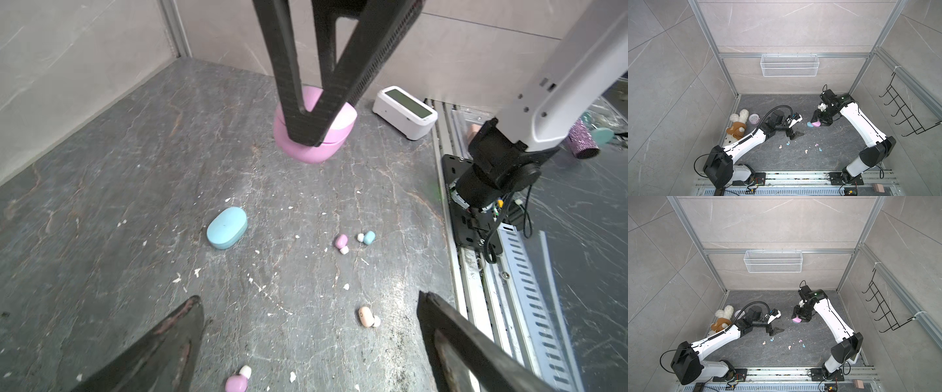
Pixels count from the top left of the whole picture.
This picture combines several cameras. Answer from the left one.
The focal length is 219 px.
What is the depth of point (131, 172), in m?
0.378
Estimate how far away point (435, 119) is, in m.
0.485
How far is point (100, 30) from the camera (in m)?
0.455
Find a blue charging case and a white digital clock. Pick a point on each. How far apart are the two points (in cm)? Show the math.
Blue charging case: at (226, 227), depth ≈ 30.8 cm
White digital clock: at (404, 112), depth ≈ 48.5 cm
Gap in the image plane ≈ 38.4 cm
Depth gap = 48.5 - 30.8 = 17.7 cm
Distance = √(gap in the image plane² + depth gap²) = √(38.4² + 17.7²) = 42.3 cm
